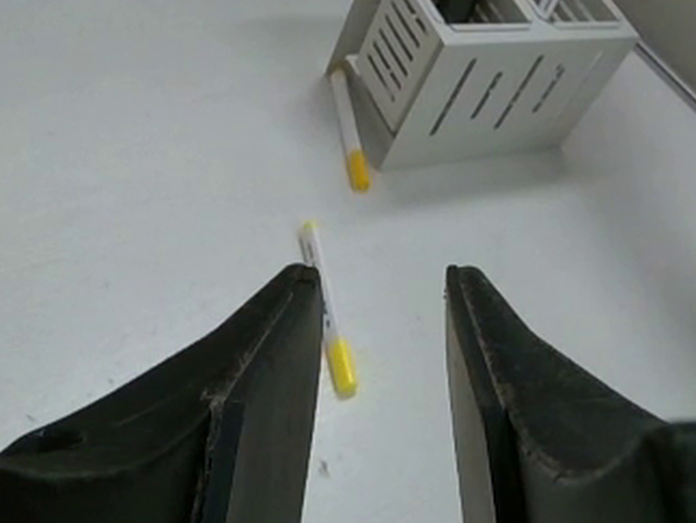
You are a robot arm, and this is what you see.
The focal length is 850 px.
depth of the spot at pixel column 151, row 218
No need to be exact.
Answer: 21in or so.
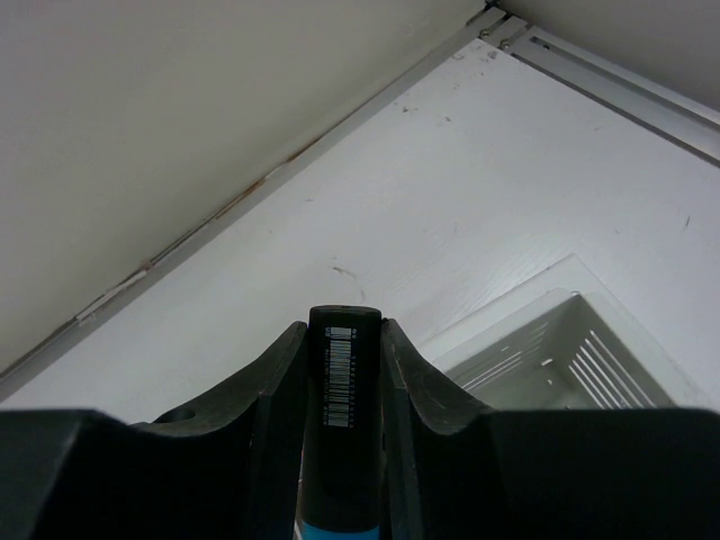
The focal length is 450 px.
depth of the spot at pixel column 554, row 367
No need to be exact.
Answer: 10in or so.
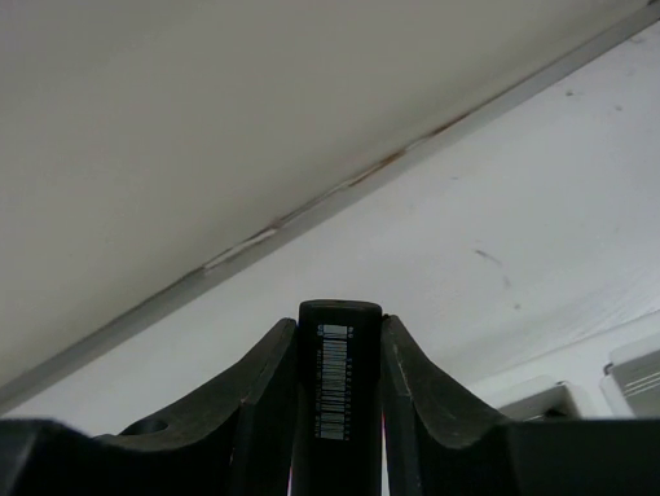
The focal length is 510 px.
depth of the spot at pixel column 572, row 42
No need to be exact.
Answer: 19in or so.
